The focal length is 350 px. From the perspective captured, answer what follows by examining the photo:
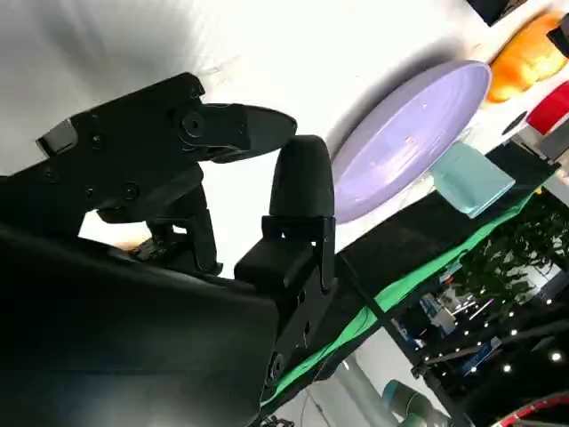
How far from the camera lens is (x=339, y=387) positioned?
1.662 metres

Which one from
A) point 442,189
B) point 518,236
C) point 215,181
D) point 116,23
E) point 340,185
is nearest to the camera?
point 116,23

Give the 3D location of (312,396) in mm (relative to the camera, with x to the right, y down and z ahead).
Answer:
(141, 922, 1776)

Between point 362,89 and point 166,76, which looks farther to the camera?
point 362,89

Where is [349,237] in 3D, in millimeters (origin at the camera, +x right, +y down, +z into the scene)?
(105, 34, 565)

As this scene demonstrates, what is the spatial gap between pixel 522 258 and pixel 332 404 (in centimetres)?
363.5

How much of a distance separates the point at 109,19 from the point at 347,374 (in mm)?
1749

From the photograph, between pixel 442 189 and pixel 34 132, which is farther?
pixel 442 189

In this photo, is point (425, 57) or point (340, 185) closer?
point (425, 57)

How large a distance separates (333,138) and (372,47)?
0.076m

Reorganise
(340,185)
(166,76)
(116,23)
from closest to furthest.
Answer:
1. (116,23)
2. (166,76)
3. (340,185)

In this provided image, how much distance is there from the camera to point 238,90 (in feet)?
0.584

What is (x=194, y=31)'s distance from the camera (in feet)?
0.459

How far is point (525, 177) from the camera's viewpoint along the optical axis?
3.364ft

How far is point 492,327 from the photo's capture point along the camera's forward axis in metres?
4.859

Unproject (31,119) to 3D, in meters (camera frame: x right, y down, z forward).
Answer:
(-0.095, -0.037, 0.129)

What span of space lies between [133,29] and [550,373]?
5.944 meters

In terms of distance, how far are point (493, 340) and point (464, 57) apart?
5.641 meters

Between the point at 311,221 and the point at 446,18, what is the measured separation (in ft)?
0.692

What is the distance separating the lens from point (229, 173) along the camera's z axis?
0.229 m

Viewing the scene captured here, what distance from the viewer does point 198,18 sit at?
137 mm

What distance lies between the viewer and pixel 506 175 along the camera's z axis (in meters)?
0.481

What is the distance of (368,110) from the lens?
0.901 ft
